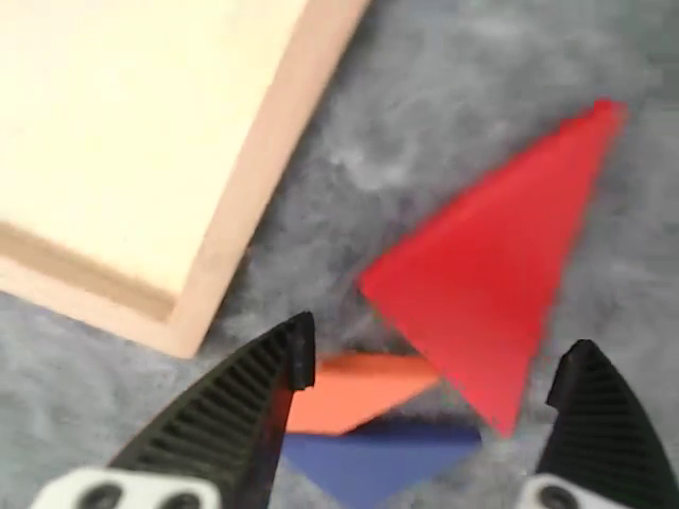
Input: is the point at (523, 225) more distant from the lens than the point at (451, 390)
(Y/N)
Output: N
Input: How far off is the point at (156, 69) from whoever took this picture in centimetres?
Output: 10cm
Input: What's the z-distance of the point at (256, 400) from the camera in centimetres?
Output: 9cm
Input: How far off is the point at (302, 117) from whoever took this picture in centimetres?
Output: 10cm
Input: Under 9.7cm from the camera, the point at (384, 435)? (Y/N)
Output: N
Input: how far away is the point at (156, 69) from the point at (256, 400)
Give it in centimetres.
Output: 7cm
